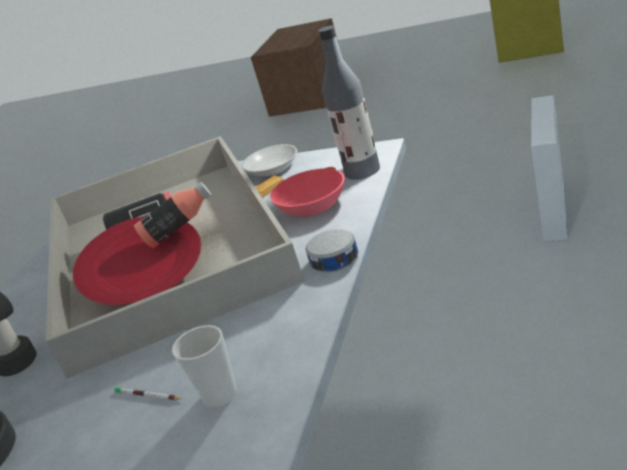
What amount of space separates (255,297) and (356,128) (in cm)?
42.4

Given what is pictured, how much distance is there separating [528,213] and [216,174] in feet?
5.298

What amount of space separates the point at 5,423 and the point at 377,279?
6.120ft

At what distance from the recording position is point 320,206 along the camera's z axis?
1334mm

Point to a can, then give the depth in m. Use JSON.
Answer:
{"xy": [331, 250], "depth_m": 1.179}

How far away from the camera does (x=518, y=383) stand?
82.90 inches

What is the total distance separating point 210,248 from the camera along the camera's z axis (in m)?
1.366

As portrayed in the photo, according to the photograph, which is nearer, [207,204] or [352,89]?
[352,89]

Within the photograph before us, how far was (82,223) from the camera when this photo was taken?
5.350ft

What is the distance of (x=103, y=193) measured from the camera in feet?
5.360

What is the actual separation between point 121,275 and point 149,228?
9.7cm

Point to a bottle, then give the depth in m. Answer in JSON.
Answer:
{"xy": [172, 215], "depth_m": 1.297}

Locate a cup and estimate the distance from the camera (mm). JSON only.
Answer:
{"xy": [206, 366], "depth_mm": 936}

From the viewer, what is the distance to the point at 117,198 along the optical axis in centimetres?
164.8

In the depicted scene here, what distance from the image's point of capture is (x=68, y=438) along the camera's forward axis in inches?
39.53

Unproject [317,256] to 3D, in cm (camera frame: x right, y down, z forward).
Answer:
(0.6, 3.5, 118.0)

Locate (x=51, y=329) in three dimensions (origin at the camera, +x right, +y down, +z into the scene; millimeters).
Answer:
(-402, 144, 1120)

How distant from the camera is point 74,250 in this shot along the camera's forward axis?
1.519 m
